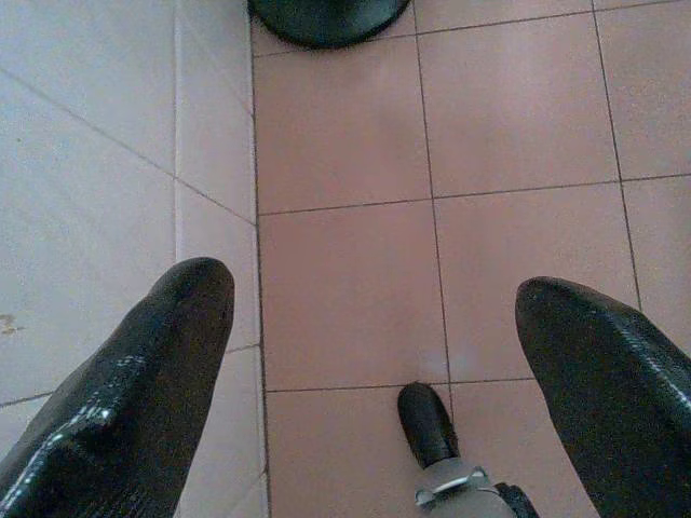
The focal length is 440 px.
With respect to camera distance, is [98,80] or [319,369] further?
[319,369]

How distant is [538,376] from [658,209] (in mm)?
694

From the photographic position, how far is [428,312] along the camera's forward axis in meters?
0.67

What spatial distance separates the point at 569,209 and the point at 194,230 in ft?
1.76

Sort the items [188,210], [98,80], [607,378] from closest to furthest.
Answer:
[607,378] → [98,80] → [188,210]

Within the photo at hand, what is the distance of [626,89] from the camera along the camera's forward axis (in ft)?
2.20

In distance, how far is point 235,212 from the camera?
25.14 inches

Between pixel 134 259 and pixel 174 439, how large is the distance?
0.34m

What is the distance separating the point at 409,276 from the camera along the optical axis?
683 mm

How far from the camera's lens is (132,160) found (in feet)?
1.24

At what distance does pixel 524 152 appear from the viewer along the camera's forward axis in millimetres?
682

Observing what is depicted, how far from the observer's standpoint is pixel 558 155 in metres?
0.67

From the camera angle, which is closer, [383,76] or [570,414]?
[570,414]

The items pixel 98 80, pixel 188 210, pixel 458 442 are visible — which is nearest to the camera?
pixel 98 80

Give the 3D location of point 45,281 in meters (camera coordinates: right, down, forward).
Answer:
(-0.195, 0.014, 0.279)

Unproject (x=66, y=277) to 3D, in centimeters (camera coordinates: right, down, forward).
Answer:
(-19.3, 1.3, 29.6)

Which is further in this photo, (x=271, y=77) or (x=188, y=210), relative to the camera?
(x=271, y=77)

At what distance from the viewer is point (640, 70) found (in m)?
0.67

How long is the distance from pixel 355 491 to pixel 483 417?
22.2 cm

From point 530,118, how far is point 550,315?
0.69 metres

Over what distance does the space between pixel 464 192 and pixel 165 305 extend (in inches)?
25.98

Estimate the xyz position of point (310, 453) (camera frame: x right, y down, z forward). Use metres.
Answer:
(-0.061, 0.301, 0.673)

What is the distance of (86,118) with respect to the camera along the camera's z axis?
1.059 feet
